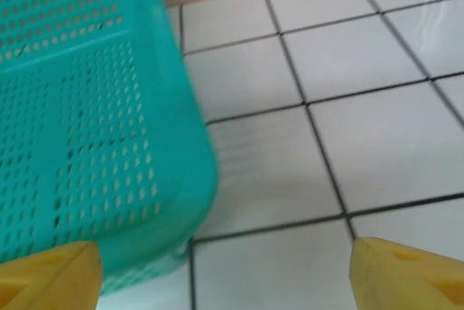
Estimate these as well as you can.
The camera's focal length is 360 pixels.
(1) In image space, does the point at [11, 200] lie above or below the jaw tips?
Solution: Above.
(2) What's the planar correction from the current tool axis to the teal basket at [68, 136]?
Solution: 13.4 cm to the left, 7.4 cm down.
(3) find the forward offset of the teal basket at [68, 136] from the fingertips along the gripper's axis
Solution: 20.7 cm.
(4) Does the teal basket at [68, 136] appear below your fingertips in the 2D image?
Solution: No.
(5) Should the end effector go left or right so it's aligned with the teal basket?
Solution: Left.
